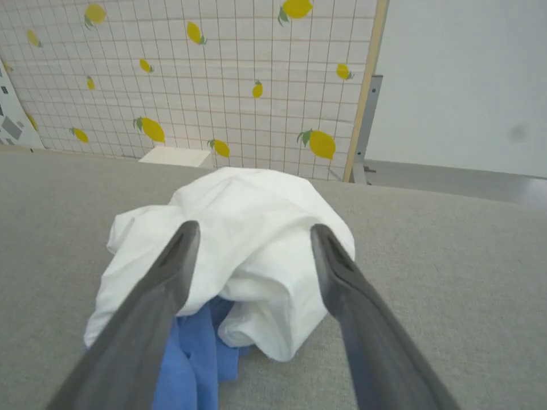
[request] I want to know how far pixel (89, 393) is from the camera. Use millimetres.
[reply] 46 millimetres.
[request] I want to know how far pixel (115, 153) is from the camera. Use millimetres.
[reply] 1042 millimetres.
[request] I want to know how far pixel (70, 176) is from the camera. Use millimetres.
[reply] 392 millimetres.
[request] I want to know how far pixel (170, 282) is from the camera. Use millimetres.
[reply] 75 millimetres.
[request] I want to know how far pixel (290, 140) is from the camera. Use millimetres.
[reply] 876 millimetres.
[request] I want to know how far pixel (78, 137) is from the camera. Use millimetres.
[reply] 1025 millimetres.
